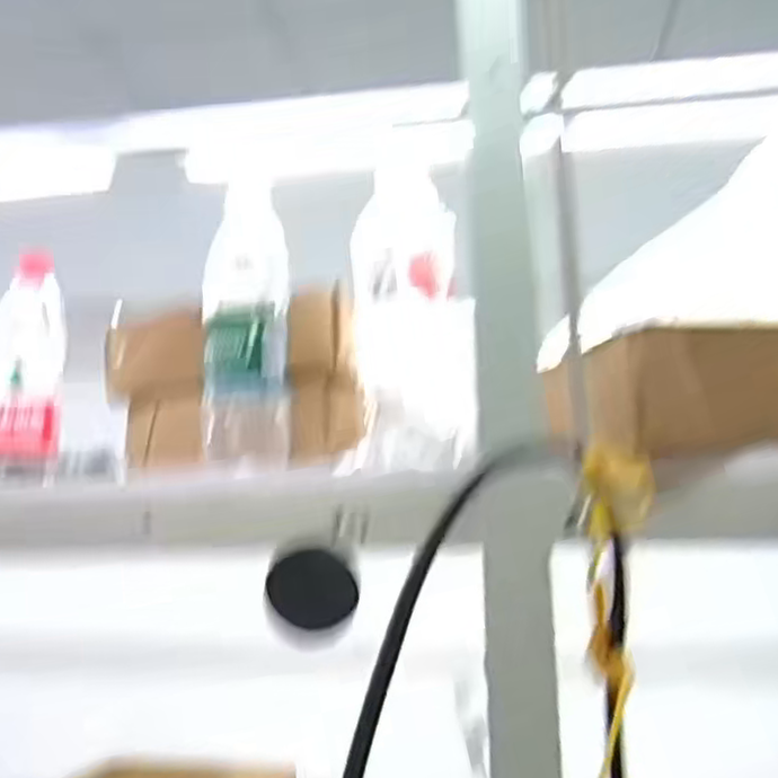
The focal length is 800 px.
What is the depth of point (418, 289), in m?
0.526
